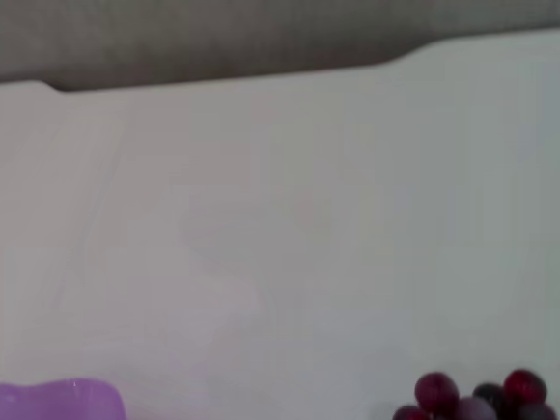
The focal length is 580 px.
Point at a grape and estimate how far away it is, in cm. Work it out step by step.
Pixel: (436, 393)
Endpoints: (436, 373), (436, 414)
Size in pixels = 414 - 373 = 41 px
True size ~ 1.8 cm
Depth = focal length * true size / size in pixels = 580 * 1.8 / 41 = 25.5 cm
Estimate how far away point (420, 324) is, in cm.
33.5
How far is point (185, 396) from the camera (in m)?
0.35
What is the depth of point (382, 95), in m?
0.47
